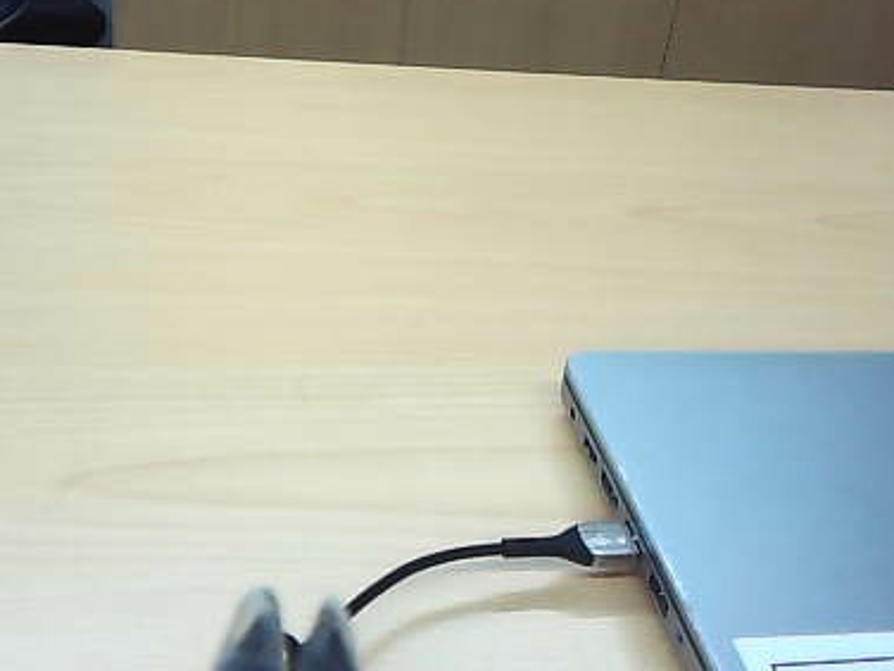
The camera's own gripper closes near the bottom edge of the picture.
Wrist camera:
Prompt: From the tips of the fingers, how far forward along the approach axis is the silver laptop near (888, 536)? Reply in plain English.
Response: The silver laptop near (888, 536) is 17.6 centimeters ahead.

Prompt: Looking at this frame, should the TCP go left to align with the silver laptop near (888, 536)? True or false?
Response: False.

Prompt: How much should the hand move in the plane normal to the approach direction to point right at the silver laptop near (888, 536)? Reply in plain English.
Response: You'd move 15.5 centimeters to the right and 16.3 centimeters down.

